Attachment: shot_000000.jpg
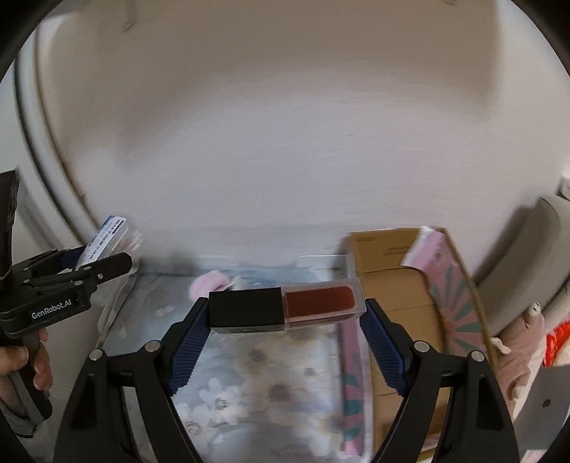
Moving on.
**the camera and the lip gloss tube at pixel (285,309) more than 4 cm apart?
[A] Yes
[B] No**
A

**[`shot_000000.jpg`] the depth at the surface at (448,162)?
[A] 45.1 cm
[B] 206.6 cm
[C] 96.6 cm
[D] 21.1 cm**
D

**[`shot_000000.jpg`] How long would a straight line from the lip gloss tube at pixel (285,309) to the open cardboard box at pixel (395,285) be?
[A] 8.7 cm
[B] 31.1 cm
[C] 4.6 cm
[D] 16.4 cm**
B

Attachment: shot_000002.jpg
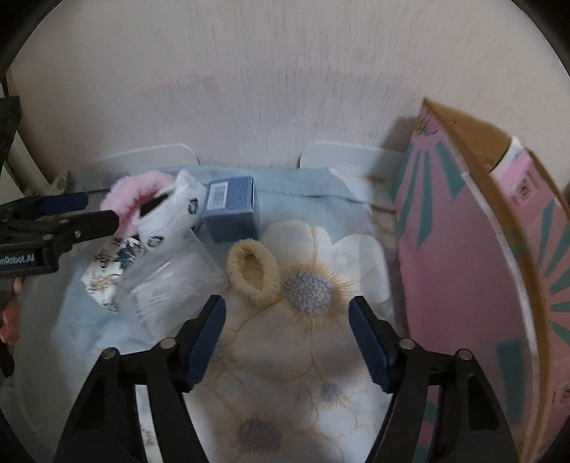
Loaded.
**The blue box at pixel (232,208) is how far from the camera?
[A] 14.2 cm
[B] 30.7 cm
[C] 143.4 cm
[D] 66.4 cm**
A

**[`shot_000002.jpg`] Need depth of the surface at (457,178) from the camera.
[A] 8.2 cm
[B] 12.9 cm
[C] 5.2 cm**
A

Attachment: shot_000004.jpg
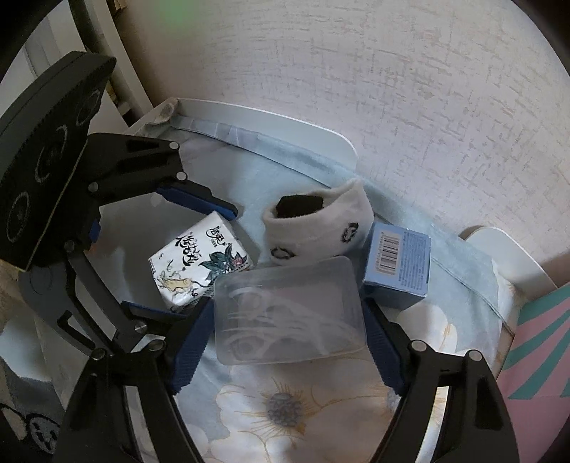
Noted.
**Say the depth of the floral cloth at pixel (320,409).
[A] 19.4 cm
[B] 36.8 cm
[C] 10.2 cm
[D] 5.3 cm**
C

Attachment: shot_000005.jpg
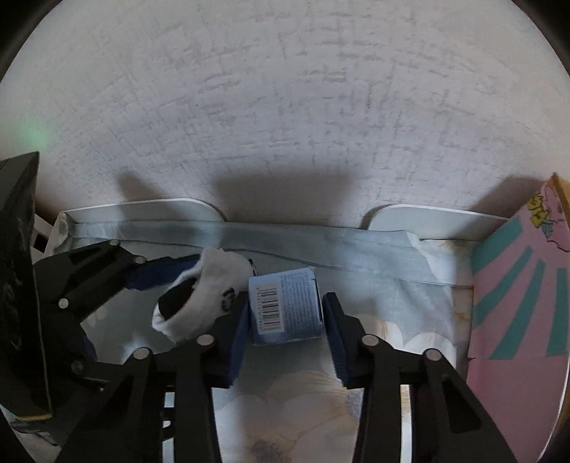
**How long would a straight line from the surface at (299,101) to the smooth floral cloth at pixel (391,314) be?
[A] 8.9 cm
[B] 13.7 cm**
B

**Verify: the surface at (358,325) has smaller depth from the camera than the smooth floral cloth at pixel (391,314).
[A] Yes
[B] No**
A

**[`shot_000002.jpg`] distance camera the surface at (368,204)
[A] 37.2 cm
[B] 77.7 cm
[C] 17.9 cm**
C

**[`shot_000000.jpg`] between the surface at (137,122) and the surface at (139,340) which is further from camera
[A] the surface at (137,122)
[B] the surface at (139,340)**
B

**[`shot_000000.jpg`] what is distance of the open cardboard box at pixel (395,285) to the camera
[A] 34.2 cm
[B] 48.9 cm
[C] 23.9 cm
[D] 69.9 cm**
A

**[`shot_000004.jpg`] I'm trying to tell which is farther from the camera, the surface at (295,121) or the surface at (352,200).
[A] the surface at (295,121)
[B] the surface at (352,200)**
A

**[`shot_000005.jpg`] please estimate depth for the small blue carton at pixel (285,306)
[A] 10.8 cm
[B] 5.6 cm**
A

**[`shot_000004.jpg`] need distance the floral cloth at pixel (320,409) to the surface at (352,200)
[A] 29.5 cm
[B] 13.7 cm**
B

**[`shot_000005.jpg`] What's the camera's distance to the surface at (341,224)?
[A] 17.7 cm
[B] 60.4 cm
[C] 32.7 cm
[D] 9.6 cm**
A

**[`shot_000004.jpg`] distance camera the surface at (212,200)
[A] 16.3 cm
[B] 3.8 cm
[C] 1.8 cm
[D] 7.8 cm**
A

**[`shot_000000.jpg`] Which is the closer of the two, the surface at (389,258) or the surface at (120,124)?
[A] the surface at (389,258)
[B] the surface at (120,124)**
B

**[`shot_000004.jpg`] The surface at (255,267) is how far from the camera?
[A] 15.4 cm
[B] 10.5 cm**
A

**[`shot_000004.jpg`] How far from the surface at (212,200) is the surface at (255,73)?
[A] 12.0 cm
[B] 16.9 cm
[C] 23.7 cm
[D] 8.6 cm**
A

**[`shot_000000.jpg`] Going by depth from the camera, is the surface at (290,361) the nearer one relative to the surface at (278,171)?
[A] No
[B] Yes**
A

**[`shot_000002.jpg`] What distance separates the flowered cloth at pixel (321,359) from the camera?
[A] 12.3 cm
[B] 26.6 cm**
A

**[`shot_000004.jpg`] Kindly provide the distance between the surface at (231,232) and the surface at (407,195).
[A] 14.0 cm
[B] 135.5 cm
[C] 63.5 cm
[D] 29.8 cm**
A

